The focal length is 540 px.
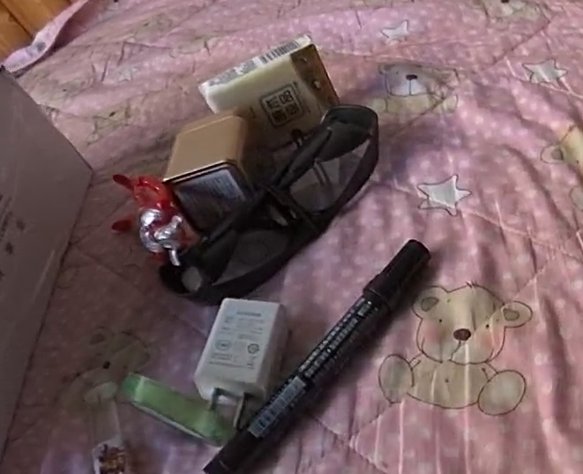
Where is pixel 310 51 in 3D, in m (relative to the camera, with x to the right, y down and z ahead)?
(0.017, -0.113, 0.321)

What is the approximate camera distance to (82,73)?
0.59m

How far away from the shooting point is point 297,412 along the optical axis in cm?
21.0

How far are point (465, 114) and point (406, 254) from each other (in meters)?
0.12

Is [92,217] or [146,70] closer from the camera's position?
[92,217]

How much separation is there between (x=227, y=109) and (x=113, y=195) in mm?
131

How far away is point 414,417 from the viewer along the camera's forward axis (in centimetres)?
19.7

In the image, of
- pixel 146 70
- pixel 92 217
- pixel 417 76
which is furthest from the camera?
pixel 146 70

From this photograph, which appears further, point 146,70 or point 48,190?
point 146,70

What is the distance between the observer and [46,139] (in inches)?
14.63

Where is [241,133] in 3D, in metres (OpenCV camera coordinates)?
(-0.025, -0.057, 0.294)

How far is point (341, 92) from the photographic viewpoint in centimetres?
36.5

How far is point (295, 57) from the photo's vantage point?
31.9 cm

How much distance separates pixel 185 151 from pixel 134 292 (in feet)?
0.28

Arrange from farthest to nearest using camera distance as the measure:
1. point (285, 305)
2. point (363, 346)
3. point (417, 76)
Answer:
point (417, 76)
point (285, 305)
point (363, 346)

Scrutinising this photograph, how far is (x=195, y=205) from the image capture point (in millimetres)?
299

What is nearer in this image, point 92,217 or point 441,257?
point 441,257

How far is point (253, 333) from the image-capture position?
0.23 m

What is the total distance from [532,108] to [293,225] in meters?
0.16

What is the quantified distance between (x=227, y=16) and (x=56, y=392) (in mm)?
427

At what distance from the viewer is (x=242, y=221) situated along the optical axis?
275mm

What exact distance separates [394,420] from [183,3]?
1.871ft

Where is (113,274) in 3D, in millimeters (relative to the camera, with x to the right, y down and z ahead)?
(-109, 22, 323)
